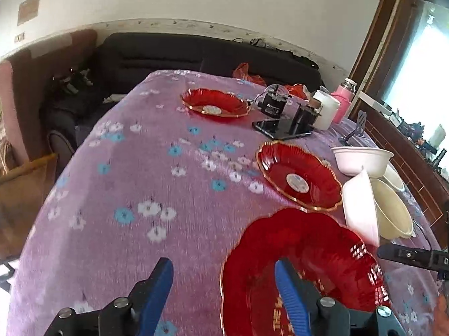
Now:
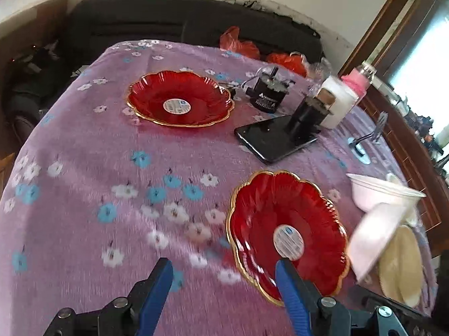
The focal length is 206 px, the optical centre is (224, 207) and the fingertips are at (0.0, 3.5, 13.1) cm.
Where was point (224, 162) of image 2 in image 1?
[247, 137]
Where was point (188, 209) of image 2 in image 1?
[227, 156]
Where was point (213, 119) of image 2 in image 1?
[237, 114]
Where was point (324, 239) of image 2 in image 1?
[321, 183]
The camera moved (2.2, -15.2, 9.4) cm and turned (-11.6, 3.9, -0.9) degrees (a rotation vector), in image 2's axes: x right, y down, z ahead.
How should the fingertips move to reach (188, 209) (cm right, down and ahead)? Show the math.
Same point in image 1: (227, 156)
Lens distortion: small
Corrected for the turn = (227, 156) rotated by (11.6, -3.9, 0.9) degrees = (214, 109)
Parallax in y = 109 - 209 = -100 px
Pixels from centre = 109 - 207 = -98 px
Depth = (focal length * move down - pixels from centre * move ahead) / parallax = (206 * (-15.2) - (-98) * 9.4) / (-100) = (-3131.2 - (-921.2)) / (-100) = -2210 / (-100) = 22.1 cm
Right of the camera = (x - centre x) * depth / focal length = (188 - 224) * 22.1 / 206 = -3.9 cm
Down from the camera = (y - centre y) * depth / focal length = (209 - 207) * 22.1 / 206 = 0.2 cm
Offset = (right, down, depth) - fingertips = (-3.9, 0.2, 22.1) - (0.0, 3.5, 13.1) = (-3.9, -3.3, 9.0) cm
Is that point where the fingertips would close? no
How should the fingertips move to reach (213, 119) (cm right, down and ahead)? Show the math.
Same point in image 1: (237, 114)
Lens distortion: too large to triangulate
Depth ≈ 26.8 cm
Right of the camera ≈ -1.5 cm
Down from the camera ≈ -12.3 cm
Offset = (right, down, depth) - fingertips = (-1.5, -12.3, 26.8) - (0.0, 3.5, 13.1) = (-1.5, -15.8, 13.7) cm
Is that point where the fingertips would close? no
